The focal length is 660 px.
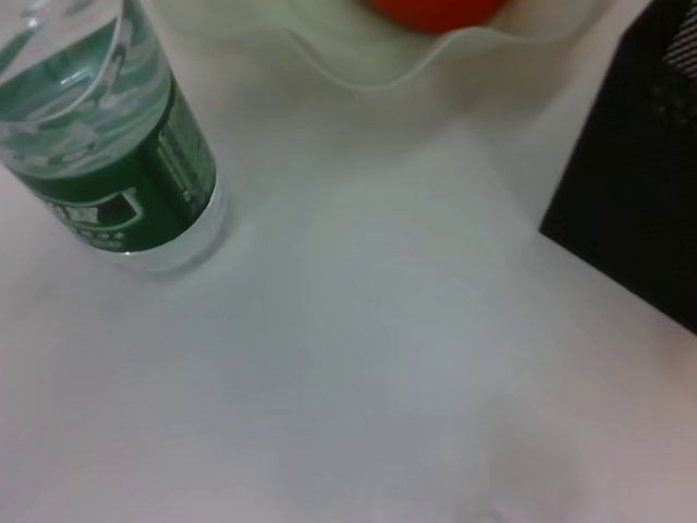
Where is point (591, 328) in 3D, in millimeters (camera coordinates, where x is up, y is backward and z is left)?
(-24, -247, -88)

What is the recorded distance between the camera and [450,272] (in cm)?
26.0

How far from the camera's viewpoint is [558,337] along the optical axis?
0.809 feet

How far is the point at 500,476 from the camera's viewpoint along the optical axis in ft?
0.749

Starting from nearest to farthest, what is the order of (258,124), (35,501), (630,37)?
(630,37), (35,501), (258,124)

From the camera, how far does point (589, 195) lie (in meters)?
0.220

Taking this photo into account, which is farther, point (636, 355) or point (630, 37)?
point (636, 355)

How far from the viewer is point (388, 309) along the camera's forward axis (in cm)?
25.5

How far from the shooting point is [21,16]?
16.1 cm

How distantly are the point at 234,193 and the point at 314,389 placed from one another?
91mm

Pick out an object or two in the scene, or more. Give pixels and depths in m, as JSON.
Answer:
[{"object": "bottle", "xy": [110, 163], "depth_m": 0.195}, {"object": "pen holder", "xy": [643, 196], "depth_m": 0.203}]

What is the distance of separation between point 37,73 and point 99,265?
0.115m

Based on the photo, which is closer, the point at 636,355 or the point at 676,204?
the point at 676,204

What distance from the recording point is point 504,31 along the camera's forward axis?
29.6cm

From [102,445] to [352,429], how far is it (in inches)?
3.55

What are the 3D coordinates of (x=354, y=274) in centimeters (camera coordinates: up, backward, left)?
(-0.4, -26.2, 0.1)

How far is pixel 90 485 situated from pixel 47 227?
0.356 feet

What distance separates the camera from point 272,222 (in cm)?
27.3
